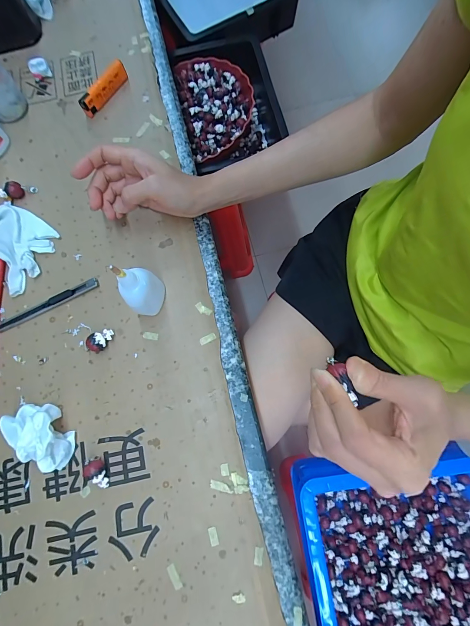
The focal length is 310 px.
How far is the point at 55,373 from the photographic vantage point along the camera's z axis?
1.127ft

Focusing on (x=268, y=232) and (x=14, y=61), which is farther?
(x=268, y=232)

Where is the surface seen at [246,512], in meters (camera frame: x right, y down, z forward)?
(0.011, 0.197, 0.303)

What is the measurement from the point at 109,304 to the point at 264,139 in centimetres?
54.0

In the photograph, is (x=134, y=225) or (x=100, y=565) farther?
(x=134, y=225)

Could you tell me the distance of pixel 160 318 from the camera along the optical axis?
1.151 ft

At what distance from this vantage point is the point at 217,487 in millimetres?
308

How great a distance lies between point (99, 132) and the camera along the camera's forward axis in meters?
0.414

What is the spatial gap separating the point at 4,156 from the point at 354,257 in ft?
1.612

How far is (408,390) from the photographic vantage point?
0.189 metres

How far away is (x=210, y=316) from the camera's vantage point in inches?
13.76

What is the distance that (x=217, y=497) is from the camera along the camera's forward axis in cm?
30.6

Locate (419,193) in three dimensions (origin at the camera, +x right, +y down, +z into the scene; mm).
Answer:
(156, -100, 259)

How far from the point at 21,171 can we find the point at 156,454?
399 mm

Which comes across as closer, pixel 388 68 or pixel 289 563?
pixel 289 563

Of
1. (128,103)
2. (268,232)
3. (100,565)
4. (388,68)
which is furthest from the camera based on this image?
(388,68)

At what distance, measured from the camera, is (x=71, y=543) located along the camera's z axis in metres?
0.303

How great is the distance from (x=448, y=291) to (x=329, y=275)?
20.1cm

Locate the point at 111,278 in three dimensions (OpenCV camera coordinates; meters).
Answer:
(-0.146, -0.041, 0.363)

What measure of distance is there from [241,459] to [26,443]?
0.701ft

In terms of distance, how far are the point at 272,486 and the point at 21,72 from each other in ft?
2.142

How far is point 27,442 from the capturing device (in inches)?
11.91

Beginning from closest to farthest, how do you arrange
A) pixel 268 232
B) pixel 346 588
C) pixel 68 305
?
pixel 68 305
pixel 346 588
pixel 268 232
